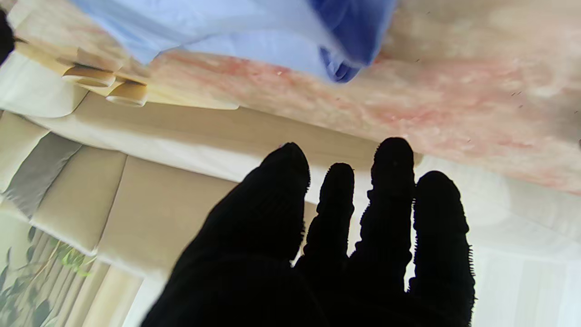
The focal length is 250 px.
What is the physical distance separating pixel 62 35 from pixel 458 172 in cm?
74.2

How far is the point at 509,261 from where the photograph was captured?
34.4 centimetres

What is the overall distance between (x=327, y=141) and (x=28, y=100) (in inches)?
34.82

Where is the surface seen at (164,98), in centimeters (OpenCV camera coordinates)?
(-30.3, -16.2, 58.1)

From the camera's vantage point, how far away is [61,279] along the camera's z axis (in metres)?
0.502

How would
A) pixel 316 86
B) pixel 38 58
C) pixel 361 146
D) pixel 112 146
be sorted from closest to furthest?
pixel 316 86, pixel 361 146, pixel 112 146, pixel 38 58

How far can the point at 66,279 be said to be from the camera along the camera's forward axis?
1.637 feet

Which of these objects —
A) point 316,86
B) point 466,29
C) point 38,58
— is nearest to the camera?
point 466,29

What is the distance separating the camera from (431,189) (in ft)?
0.336

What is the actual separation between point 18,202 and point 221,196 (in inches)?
21.63

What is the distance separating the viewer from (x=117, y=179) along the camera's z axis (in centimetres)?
54.6

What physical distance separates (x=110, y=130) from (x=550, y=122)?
0.751 meters

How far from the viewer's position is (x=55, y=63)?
2.374 ft

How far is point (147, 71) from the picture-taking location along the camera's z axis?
0.480 meters

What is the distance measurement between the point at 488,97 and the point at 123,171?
647 millimetres

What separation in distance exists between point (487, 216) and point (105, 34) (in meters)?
0.640

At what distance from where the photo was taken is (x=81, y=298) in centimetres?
47.8

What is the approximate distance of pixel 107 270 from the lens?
484 millimetres

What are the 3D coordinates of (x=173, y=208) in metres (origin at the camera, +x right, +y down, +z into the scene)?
(-0.239, 0.082, 0.492)

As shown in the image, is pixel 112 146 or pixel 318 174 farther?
pixel 112 146

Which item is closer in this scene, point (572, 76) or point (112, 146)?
point (572, 76)

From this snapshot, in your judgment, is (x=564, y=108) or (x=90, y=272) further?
(x=90, y=272)

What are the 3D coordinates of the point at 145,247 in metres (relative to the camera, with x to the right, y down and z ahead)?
(-0.289, 0.156, 0.478)
